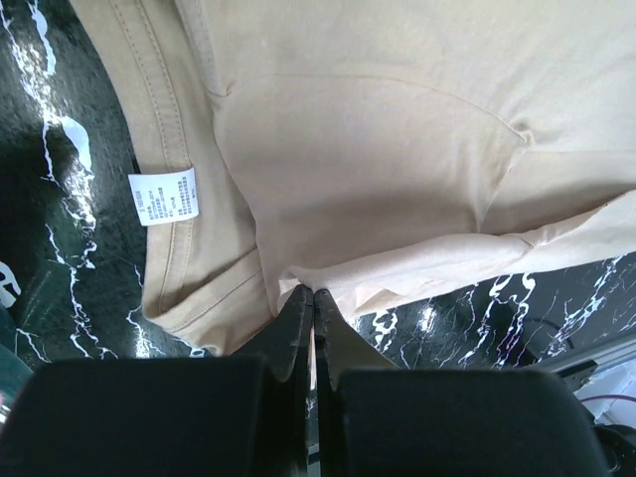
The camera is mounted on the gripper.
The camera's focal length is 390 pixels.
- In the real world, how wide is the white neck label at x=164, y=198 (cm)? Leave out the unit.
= 3.0
